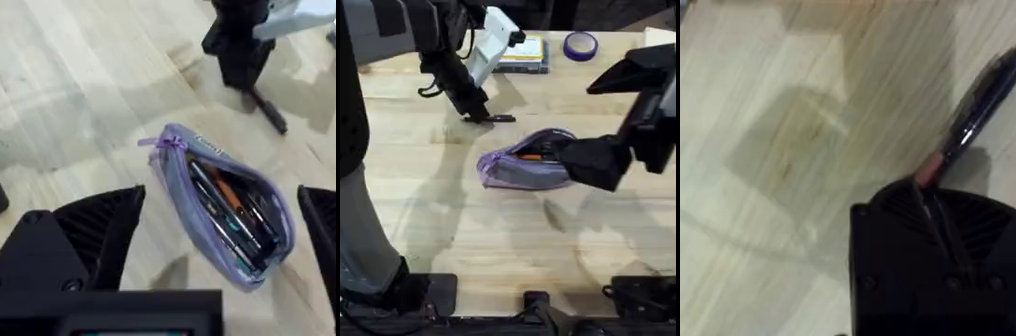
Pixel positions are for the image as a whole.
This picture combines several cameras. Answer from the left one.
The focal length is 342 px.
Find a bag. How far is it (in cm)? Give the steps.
Position in the image: (228, 210)
Opposite edges: (173, 123), (270, 268)
Span in the image = sqrt((270 - 173)**2 + (268 - 123)**2) = 174 px
Real span ~ 20.9 cm
Depth = focal length * real span / span in the image = 342 * 20.9 / 174 = 41.1 cm
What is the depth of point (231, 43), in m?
0.385
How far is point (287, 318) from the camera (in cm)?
41.3
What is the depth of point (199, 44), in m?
0.532
